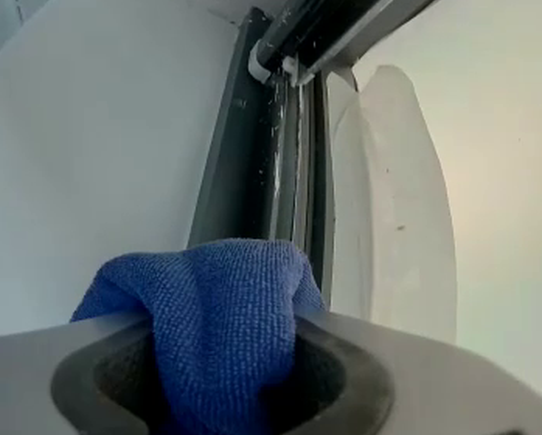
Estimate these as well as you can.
Question: In this picture, how far from the camera is the surface at (246, 83)? Tell me briefly.
Answer: Roughly 8.2 in from the viewpoint.

Question: Please compute the straight-line distance between the surface at (92, 126) and the surface at (385, 109). Tell me briefly.
Answer: I'd say 10.3 in.

Question: Estimate the distance between the camera and the surface at (218, 267). Tell me briefly.
Answer: Estimated at 3.5 in.

Question: How long would a straight line from the surface at (218, 267) to the surface at (246, 83) be? Tell me briefly.
Answer: About 7.6 in apart.

